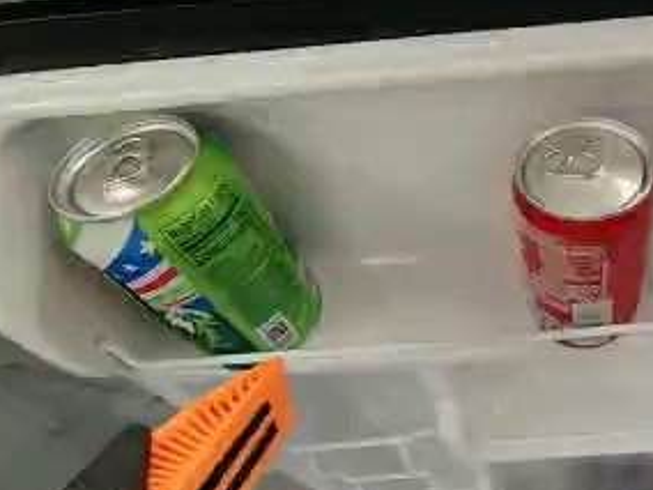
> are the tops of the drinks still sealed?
yes, the tops look unopened.
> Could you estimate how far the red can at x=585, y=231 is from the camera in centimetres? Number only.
18.0
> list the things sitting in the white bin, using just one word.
cans
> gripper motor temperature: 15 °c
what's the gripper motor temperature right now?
15 °c
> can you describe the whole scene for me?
a white shelf or bin, like one on a fridge door, holds a green can leaning on the left and a red can standing on the right. an orange ribbed gripper finger pokes in from the bottom left.
